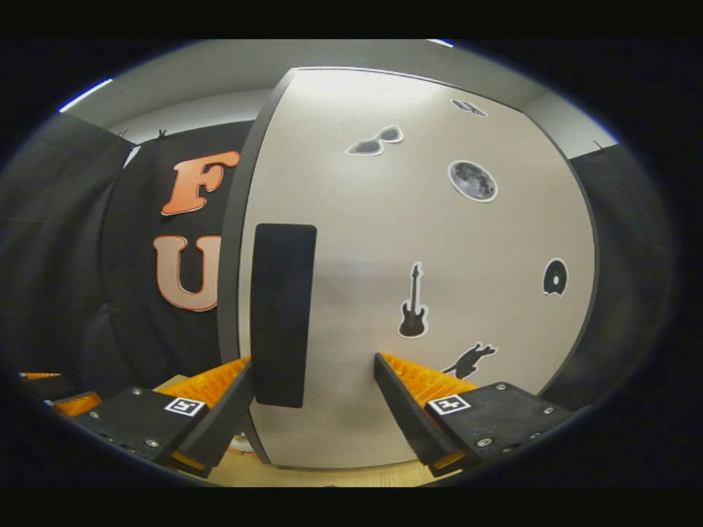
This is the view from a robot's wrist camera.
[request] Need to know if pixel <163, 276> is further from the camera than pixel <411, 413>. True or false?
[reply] true
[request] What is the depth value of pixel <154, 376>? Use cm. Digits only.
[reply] 48.7
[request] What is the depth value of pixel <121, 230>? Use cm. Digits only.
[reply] 48.5
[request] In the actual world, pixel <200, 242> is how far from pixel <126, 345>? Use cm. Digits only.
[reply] 52.6
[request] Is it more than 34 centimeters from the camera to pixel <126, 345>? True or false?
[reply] true
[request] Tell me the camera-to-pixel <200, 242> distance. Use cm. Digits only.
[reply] 49.9
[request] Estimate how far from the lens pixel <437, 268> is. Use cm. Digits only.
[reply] 15.3
